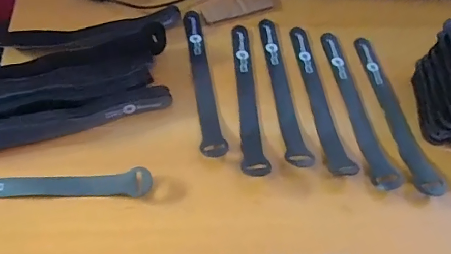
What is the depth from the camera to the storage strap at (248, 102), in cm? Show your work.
Edges: (246, 28), (256, 176)
Physical size parallel to the image plane: about 15.4 cm
Size in the image = sqrt((256 - 246)^2 + (176 - 28)^2) = 148 px
Focal length: about 410 px
Distance from the camera = focal length * physical size / size in the image = 410 * 15.4 / 148 = 42.7 cm
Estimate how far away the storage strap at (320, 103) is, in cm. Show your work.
Edges: (290, 31), (345, 174)
Physical size parallel to the image plane: about 16.1 cm
Size in the image = sqrt((345 - 290)^2 + (174 - 31)^2) = 153 px
Distance from the camera = focal length * physical size / size in the image = 410 * 16.1 / 153 = 43.1 cm
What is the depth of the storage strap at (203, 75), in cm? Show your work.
Edges: (196, 12), (215, 157)
Physical size parallel to the image plane: about 16.1 cm
Size in the image = sqrt((215 - 196)^2 + (157 - 12)^2) = 146 px
Distance from the camera = focal length * physical size / size in the image = 410 * 16.1 / 146 = 45.2 cm
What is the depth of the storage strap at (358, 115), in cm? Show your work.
Edges: (321, 37), (392, 189)
Physical size parallel to the image plane: about 17.5 cm
Size in the image = sqrt((392 - 321)^2 + (189 - 37)^2) = 168 px
Distance from the camera = focal length * physical size / size in the image = 410 * 17.5 / 168 = 42.7 cm
